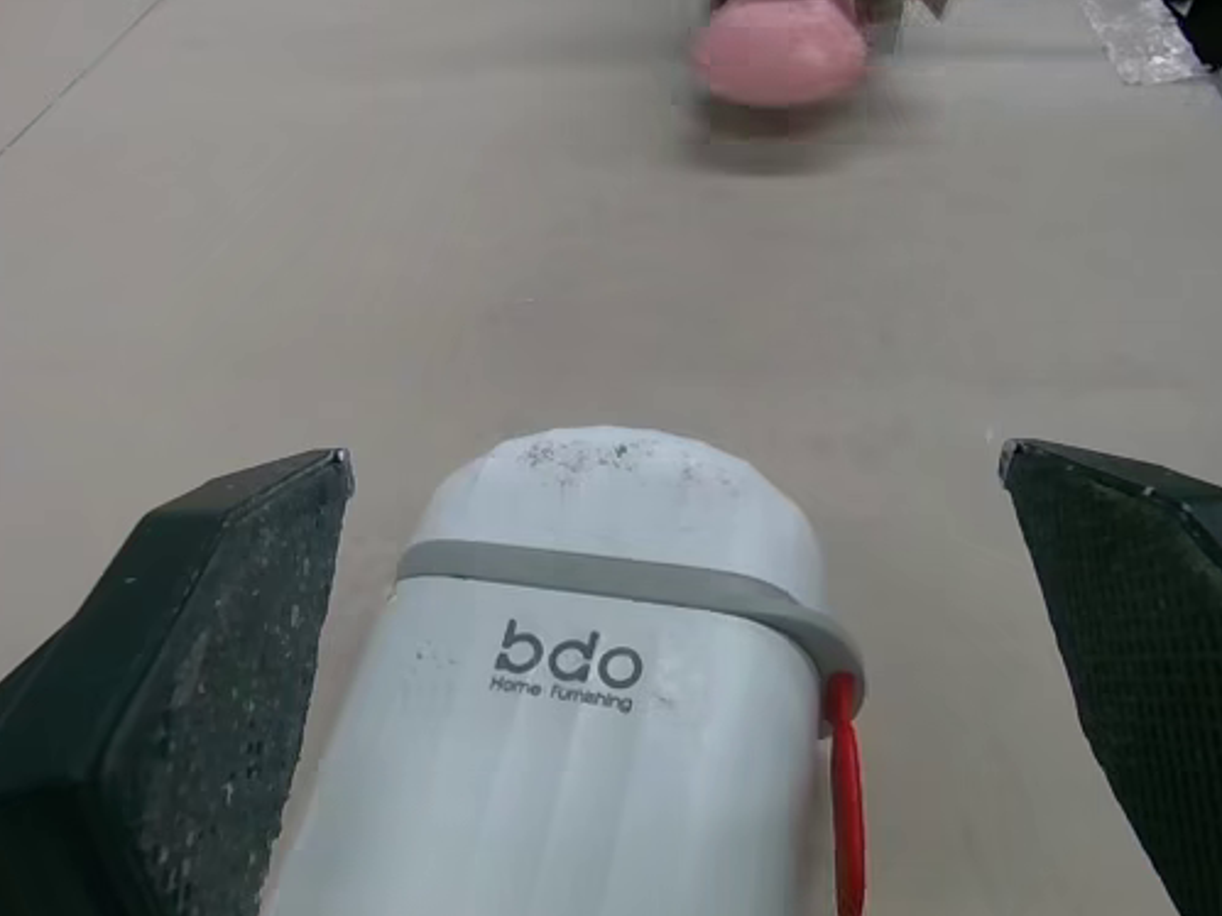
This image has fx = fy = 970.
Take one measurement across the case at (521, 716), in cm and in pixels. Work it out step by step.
Real size: about 7.0 cm
Edges: (341, 716), (855, 716)
Apparent size = 855 - 341 = 514 px
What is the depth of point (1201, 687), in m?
0.070
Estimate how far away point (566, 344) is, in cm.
22.6
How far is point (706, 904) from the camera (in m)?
0.105
